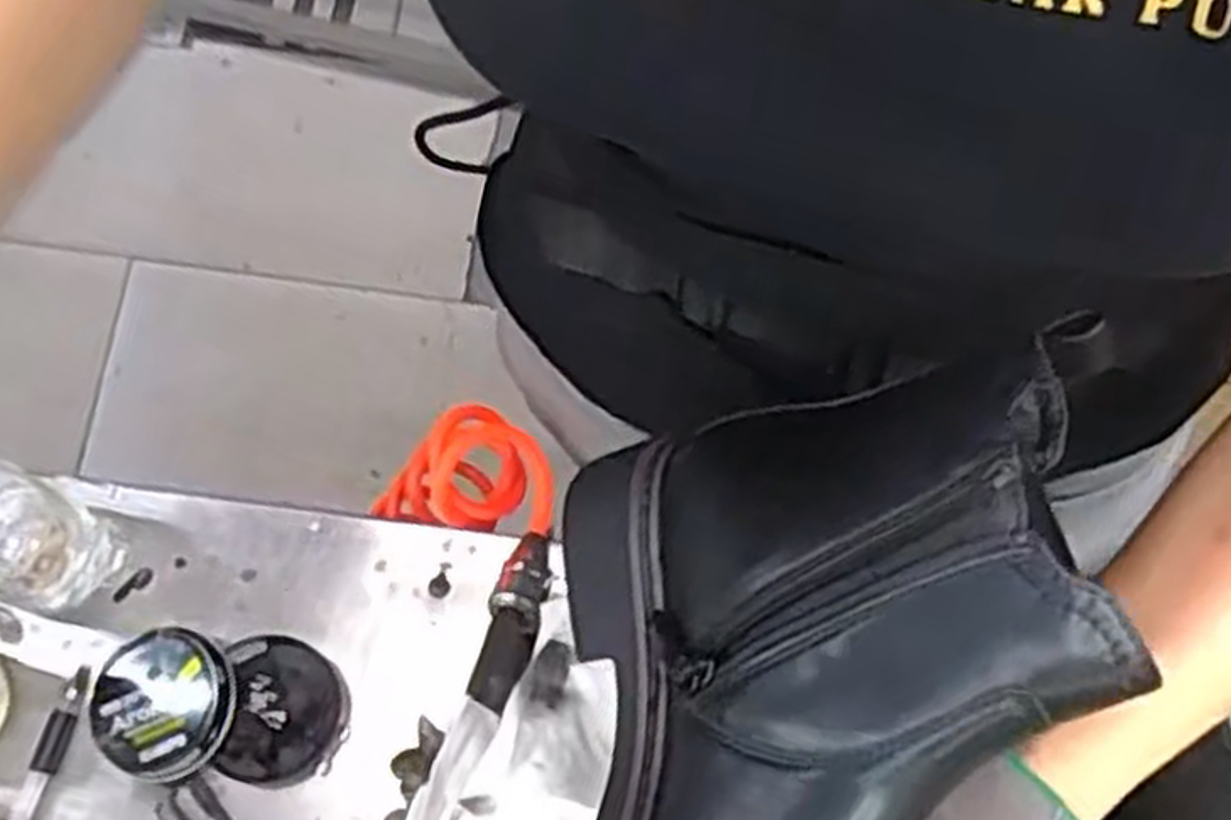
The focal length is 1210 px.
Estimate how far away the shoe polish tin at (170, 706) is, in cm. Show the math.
Opposite edges: (163, 627), (162, 785)
Physical span ≈ 7.4 cm
Span in the image = √((163 − 162)² + (785 − 627)²) = 158 px
Depth = focal length × physical span / span in the image = 1210 × 7.4 / 158 = 56.7 cm
